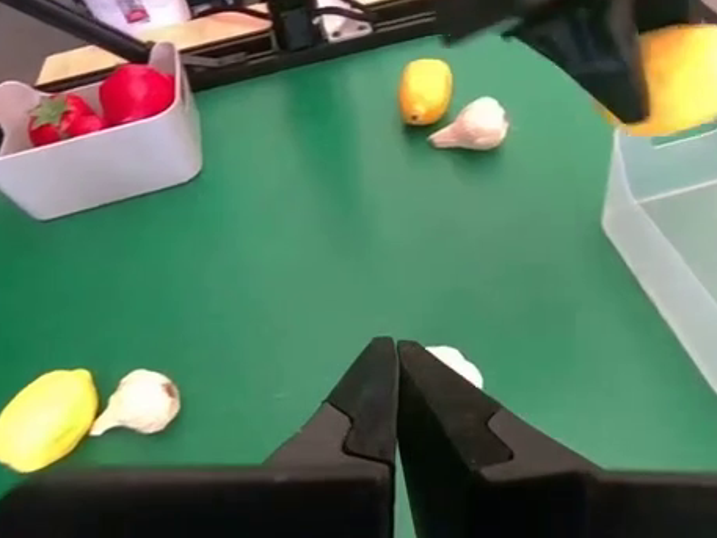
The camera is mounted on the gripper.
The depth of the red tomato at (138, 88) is 43.6 cm.
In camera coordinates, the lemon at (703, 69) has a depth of 22.2 cm.
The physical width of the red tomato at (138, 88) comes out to 4.5 cm.
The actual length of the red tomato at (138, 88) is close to 6.5 cm.
